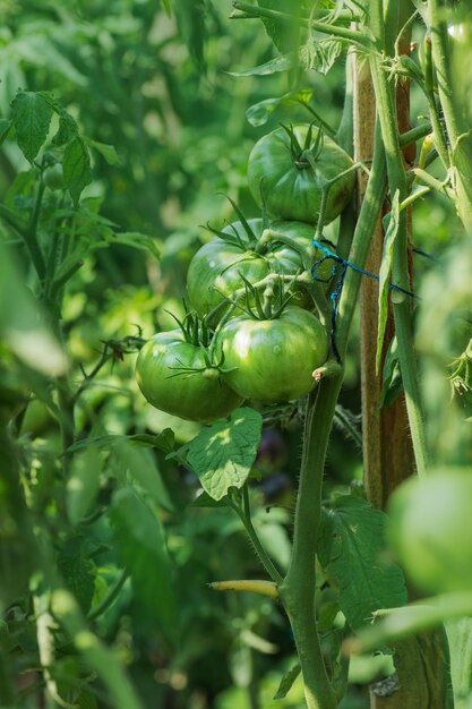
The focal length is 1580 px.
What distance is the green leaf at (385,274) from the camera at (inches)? roughly 35.9 in
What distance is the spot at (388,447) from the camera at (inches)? roughly 43.9 in
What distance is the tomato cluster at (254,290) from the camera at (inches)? roughly 38.0 in
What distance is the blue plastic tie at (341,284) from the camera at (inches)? roughly 40.9 in
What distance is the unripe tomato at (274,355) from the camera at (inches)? roughly 37.2 in
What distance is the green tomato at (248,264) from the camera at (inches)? roughly 39.6 in
